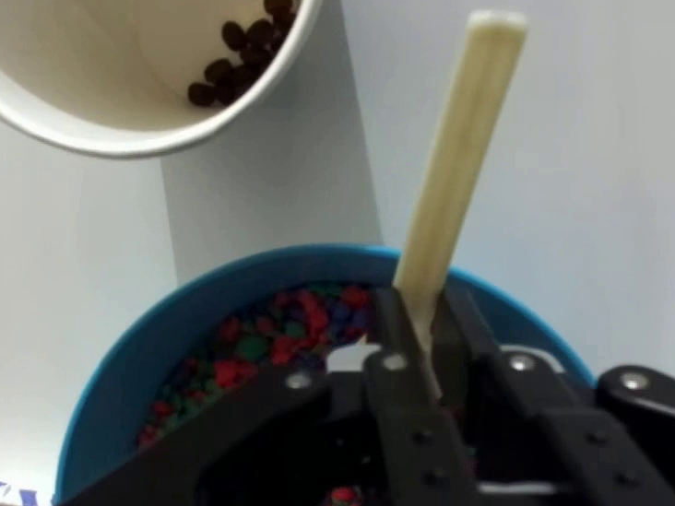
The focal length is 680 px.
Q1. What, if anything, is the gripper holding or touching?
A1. The gripper is holding a pale, stick-like handle.

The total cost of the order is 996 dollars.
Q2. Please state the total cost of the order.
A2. The total cost of the order is 996 dollars.

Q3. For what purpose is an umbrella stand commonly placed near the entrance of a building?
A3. It is commonly placed there to hold umbrellas and catch the water that drips from them.

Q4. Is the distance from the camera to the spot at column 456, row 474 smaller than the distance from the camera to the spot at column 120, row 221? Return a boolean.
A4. True

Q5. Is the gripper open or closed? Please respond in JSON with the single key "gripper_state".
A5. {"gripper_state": "closed"}

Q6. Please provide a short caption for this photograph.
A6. A black gripper holds a pale stick-like handle over a blue container of multicoloured pieces, beside a white container with dark, bean-like pieces.

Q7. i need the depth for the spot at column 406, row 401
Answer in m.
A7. 0.113

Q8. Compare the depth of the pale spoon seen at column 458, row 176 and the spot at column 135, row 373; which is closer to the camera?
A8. pale spoon seen at column 458, row 176

